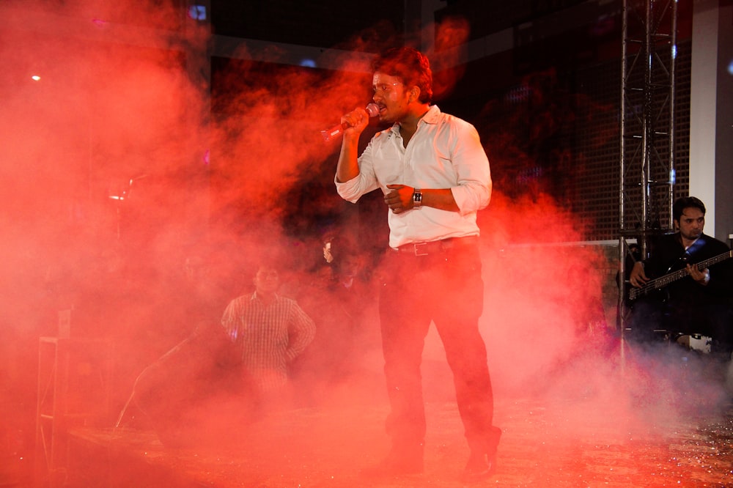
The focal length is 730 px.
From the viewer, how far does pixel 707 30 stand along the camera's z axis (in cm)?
789

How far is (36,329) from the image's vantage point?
5.13 m

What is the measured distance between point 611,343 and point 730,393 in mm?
1633

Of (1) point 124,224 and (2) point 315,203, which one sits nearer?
(1) point 124,224

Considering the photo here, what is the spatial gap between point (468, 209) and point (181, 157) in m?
6.53

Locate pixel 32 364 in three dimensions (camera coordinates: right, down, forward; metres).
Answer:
(-2.27, 0.82, 4.96)

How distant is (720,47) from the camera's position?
25.7ft

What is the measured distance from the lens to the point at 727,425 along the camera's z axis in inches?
158

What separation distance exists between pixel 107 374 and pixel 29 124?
3.19 meters

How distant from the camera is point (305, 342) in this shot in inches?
180

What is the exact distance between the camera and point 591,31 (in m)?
9.20

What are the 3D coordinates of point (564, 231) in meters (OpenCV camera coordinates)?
(2.68, -0.17, 9.88)

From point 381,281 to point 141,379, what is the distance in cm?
175

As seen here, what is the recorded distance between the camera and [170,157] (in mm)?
8023

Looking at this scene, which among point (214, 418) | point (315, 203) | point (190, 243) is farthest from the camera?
point (315, 203)

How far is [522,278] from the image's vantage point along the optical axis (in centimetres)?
779

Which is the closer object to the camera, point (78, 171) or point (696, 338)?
point (696, 338)

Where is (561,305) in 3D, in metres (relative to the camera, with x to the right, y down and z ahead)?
(2.00, 0.64, 7.48)

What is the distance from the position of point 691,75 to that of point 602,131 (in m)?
1.42

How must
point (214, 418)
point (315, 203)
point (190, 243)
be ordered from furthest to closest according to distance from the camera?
point (315, 203) → point (190, 243) → point (214, 418)

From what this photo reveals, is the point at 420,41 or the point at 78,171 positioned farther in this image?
the point at 420,41

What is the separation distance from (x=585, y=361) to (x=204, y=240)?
11.5ft

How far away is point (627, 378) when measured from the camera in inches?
231
